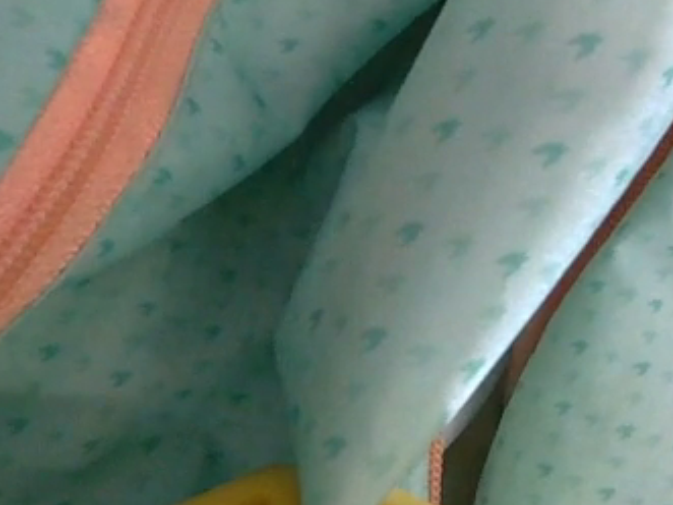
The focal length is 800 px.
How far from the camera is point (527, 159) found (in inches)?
2.81

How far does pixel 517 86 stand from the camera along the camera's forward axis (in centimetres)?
7.2

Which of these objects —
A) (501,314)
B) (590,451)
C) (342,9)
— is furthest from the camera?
(590,451)

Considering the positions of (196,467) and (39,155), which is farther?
(196,467)

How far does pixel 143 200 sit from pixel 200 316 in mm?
22

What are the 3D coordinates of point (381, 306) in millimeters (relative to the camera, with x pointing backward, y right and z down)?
(-76, 4, 5)

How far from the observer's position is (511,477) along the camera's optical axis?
0.396 ft

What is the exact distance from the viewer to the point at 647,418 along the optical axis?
0.386ft

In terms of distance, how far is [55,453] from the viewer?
0.091m

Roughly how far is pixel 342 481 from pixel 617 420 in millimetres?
58

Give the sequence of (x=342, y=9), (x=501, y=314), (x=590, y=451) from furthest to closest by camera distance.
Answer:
(x=590, y=451), (x=342, y=9), (x=501, y=314)

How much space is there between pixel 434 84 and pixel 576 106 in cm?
1.4

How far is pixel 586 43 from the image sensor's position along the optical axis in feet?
0.233

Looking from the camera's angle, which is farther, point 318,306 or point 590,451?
point 590,451

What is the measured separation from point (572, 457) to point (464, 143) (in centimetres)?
6.3

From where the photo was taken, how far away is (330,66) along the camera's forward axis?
95 millimetres

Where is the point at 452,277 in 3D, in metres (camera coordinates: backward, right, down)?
(-0.073, 0.010, 0.002)

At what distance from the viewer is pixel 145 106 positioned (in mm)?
82

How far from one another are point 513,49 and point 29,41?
0.045 meters

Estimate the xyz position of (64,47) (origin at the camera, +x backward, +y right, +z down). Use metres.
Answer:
(-0.076, -0.026, -0.020)

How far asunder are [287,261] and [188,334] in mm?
16

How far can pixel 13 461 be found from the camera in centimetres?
8.9
